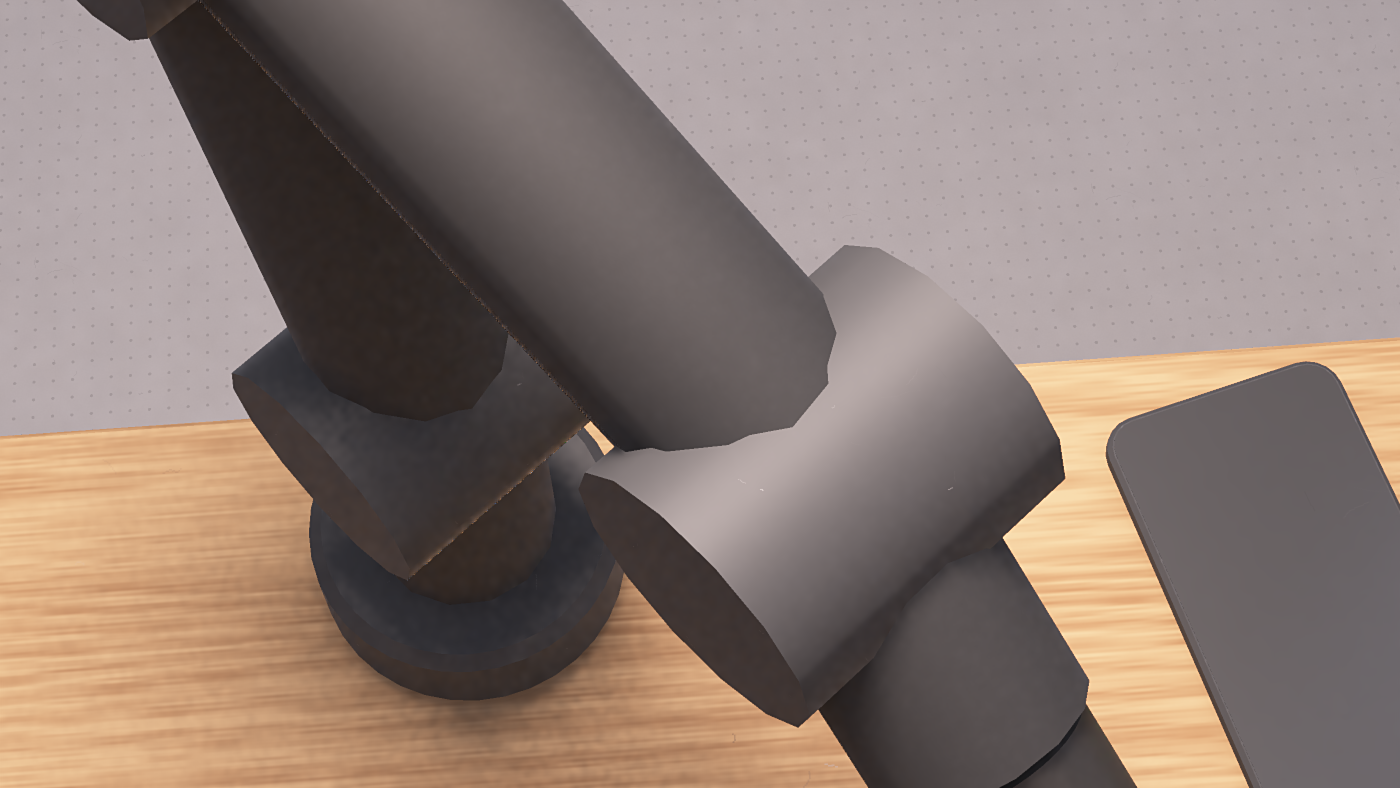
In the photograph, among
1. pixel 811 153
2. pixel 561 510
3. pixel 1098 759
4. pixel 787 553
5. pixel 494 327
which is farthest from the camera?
pixel 811 153

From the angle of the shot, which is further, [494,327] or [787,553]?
[494,327]

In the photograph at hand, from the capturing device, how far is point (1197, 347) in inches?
68.88

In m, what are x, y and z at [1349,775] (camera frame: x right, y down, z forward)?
(0.191, 0.112, 0.854)

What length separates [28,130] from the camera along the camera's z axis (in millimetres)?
1826

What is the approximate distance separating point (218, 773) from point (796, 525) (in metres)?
0.337

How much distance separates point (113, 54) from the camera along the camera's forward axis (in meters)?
1.847

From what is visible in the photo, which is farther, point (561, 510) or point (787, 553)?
point (561, 510)

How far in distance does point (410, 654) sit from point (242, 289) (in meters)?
0.960

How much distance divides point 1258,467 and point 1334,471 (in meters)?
0.023

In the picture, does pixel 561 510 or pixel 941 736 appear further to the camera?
pixel 561 510

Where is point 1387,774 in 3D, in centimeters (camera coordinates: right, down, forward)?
(20.2, 11.2, 85.4)

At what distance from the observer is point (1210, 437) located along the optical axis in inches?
35.38

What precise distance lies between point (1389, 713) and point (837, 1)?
1.055 meters

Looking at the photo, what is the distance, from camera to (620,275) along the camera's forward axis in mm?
582

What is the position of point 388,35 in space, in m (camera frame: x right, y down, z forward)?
(-0.061, -0.070, 0.565)

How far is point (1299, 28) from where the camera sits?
1.838 metres

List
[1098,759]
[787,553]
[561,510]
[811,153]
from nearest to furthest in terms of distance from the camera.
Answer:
1. [787,553]
2. [1098,759]
3. [561,510]
4. [811,153]

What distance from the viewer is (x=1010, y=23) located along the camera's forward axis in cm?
184.3

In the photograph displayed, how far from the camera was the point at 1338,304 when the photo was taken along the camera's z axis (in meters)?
1.759

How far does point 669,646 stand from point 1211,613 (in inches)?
6.45

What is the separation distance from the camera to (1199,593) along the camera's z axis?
87.8 cm

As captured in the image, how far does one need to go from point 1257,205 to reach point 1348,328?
0.097 metres
